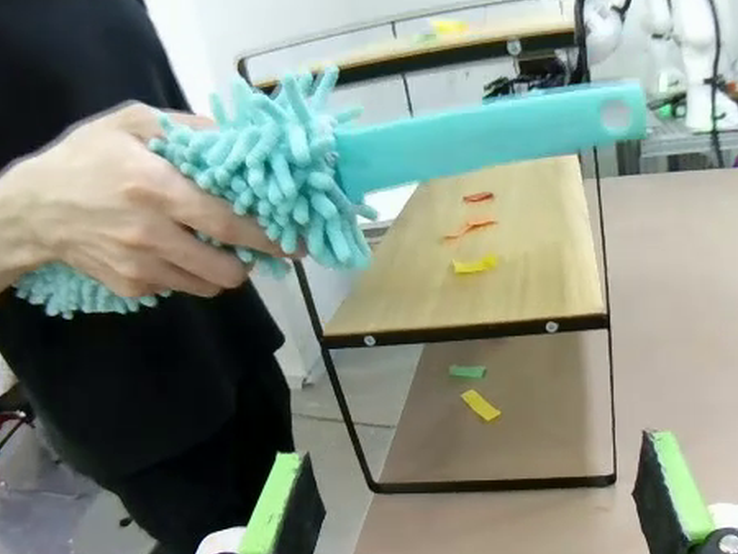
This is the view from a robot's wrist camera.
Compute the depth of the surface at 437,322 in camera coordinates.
It's about 40 cm away.
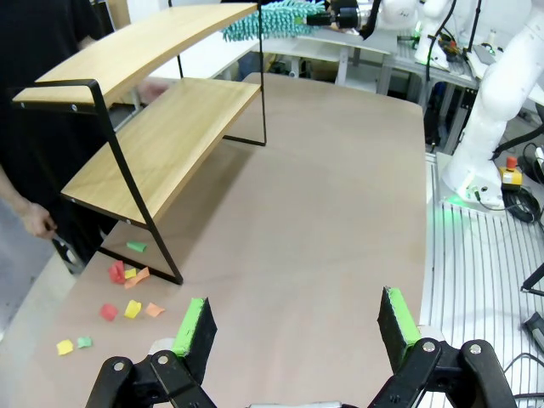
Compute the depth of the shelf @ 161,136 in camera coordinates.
It's about 50 cm away.
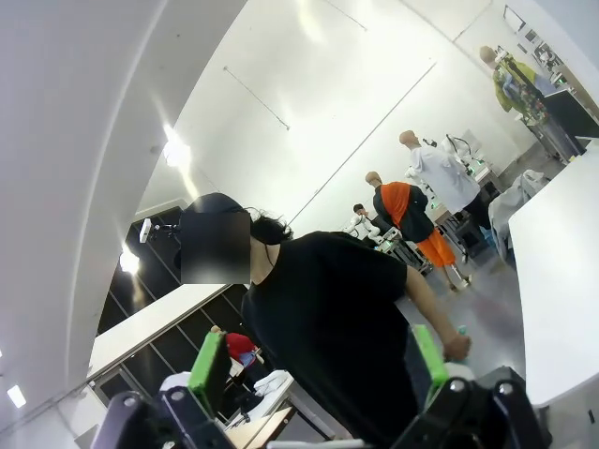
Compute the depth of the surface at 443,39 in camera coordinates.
It's about 470 cm away.
